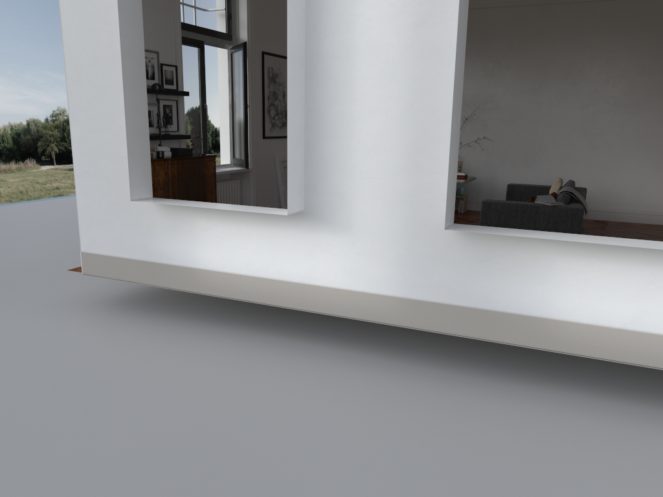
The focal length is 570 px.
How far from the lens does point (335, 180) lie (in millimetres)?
4712

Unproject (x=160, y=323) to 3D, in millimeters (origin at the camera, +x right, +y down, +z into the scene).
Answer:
(-1733, 632, 5832)

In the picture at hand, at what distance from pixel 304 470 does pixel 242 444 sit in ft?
1.63

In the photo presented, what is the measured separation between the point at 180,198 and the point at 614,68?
7668 mm

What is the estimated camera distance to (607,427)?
3.96 m

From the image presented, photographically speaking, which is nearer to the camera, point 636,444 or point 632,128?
point 636,444

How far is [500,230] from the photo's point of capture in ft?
13.6

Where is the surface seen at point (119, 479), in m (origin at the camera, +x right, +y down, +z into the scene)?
(-1.22, 1.26, 3.29)

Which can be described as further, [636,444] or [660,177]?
[660,177]

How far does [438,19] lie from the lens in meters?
4.12

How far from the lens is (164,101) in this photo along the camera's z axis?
6.95m

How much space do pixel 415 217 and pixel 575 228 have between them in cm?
356

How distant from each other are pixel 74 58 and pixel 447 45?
365 centimetres

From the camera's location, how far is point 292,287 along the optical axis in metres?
5.09

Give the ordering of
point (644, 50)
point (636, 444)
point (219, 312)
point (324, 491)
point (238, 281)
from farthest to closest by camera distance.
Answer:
1. point (644, 50)
2. point (219, 312)
3. point (238, 281)
4. point (636, 444)
5. point (324, 491)

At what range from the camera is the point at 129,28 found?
5027 millimetres

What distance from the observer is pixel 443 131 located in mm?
4267

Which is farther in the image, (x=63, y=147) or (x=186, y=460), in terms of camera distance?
(x=63, y=147)

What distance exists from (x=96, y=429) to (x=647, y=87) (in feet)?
32.0

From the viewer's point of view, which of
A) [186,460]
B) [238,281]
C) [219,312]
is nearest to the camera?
[186,460]

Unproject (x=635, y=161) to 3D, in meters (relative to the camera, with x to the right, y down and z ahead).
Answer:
(5.20, -1.70, 9.82)

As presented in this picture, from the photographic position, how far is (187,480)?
3.30 meters

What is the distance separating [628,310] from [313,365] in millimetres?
2449
